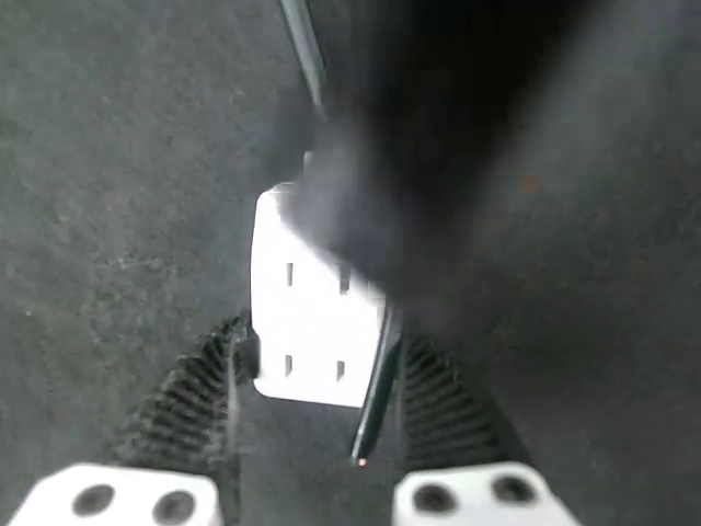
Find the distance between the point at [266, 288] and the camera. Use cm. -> 11.3 centimetres from the camera.
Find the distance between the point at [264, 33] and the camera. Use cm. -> 9.6 centimetres from the camera.
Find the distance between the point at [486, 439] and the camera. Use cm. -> 8.7 centimetres from the camera.
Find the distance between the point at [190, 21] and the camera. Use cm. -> 9.6 centimetres from the camera.
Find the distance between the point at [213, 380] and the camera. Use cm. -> 10.1 centimetres from the camera.
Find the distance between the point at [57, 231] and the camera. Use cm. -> 11.4 centimetres from the camera.
